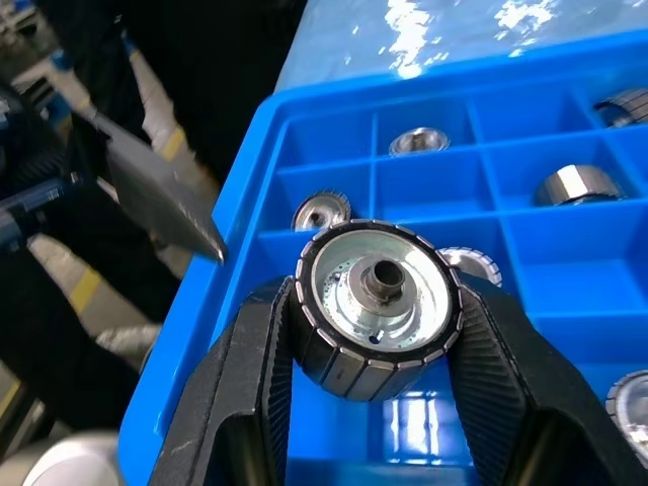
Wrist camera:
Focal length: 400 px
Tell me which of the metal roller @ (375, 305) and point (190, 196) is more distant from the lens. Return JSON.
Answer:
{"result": "point (190, 196)"}
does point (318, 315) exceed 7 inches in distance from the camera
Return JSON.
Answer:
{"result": false}
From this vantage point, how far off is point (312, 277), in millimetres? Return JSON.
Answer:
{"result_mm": 85}
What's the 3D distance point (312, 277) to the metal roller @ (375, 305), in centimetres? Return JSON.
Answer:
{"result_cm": 1.4}
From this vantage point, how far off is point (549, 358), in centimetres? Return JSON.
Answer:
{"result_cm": 6.5}
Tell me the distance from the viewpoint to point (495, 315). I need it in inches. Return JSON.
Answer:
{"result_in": 2.9}
